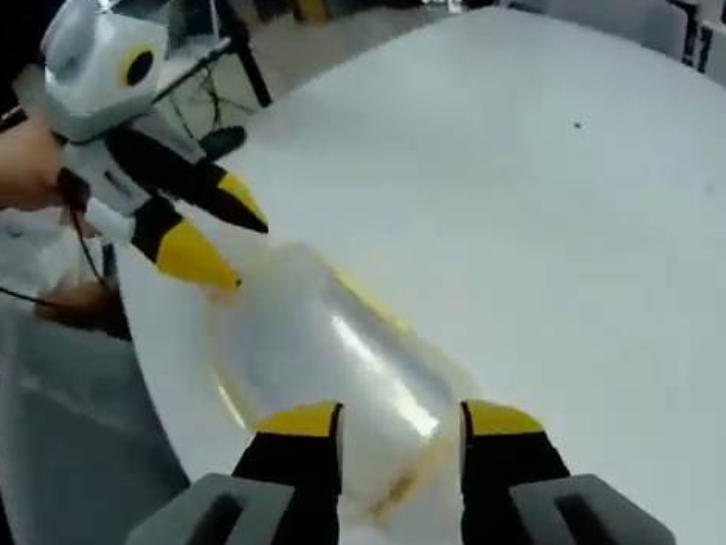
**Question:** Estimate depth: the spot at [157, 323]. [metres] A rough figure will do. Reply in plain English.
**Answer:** The spot at [157, 323] appears at a camera distance of 0.33 metres.

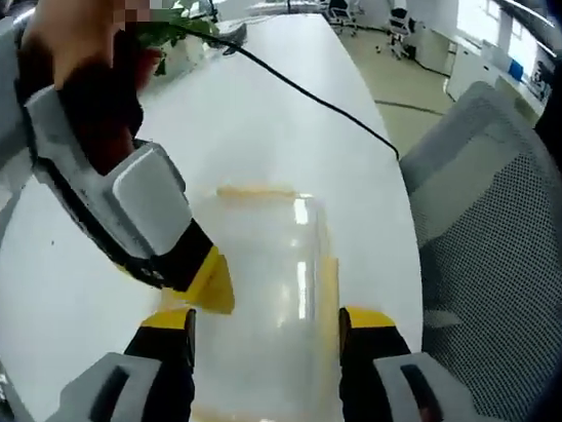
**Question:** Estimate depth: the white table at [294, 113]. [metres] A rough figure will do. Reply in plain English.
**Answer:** The white table at [294, 113] appears at a camera distance of 0.34 metres.

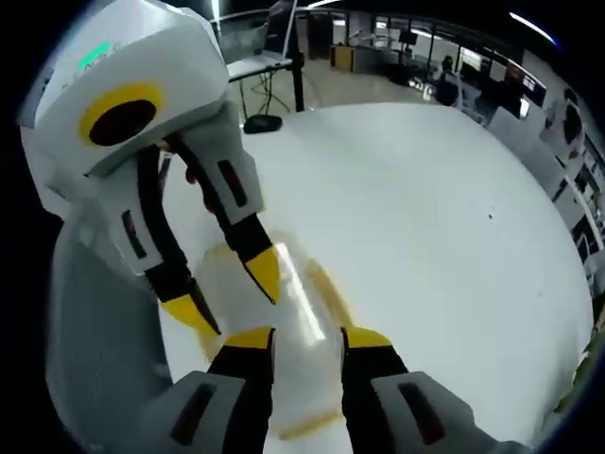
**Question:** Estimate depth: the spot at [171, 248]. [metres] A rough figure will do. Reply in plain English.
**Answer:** The spot at [171, 248] appears at a camera distance of 0.09 metres.

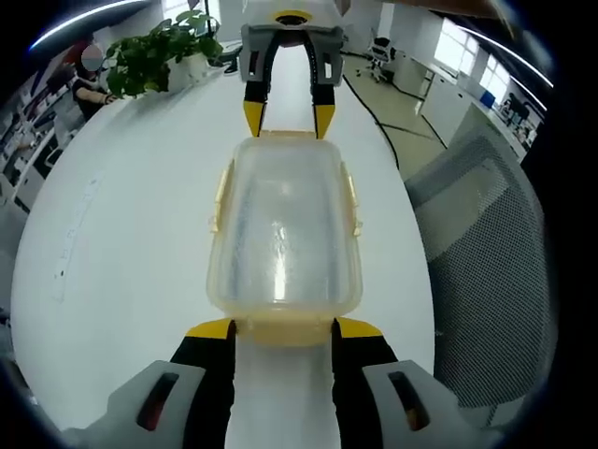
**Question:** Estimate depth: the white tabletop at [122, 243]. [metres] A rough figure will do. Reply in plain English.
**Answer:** The white tabletop at [122, 243] appears at a camera distance of 0.21 metres.

